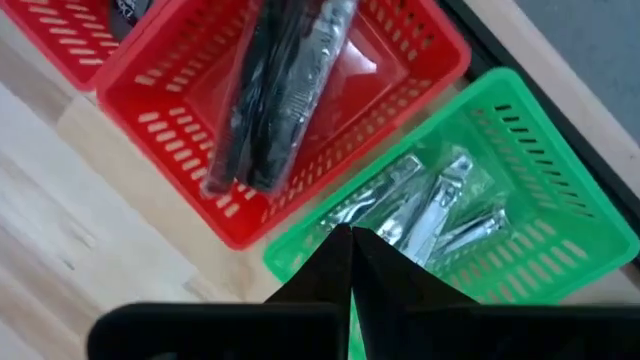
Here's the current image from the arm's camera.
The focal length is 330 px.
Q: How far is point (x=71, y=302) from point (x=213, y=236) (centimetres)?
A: Roughly 14.6 cm in a straight line.
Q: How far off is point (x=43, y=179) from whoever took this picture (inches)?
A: Its depth is about 9.8 in.
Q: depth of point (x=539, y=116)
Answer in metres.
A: 0.146 m, roughly.
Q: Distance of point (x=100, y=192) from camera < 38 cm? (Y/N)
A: Y
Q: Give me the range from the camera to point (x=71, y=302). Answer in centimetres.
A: That's 27.1 cm.
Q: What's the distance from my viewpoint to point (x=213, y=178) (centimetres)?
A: Point (x=213, y=178) sits about 18.3 cm away.
